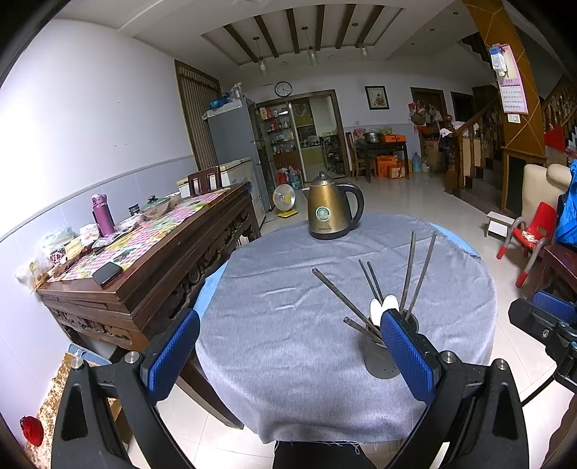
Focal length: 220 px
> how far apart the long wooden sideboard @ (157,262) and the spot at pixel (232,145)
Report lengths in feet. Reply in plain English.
Between the long wooden sideboard @ (157,262) and the spot at pixel (232,145), the distance is 9.6 feet.
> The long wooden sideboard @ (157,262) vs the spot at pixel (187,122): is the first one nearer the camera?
Yes
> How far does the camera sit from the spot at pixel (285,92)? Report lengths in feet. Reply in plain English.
The depth at the spot at pixel (285,92) is 13.0 feet.
